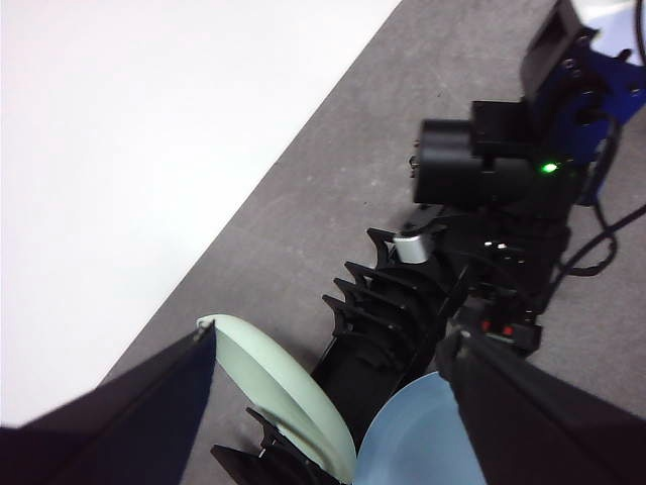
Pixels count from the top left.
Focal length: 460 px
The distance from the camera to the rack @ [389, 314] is 17.9 in.
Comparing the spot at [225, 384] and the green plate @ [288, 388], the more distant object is the spot at [225, 384].
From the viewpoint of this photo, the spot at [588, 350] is 15.8 in away.
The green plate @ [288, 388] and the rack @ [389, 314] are 5.9 in apart.
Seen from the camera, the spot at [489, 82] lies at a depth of 27.1 in.
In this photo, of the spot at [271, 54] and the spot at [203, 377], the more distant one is the spot at [271, 54].
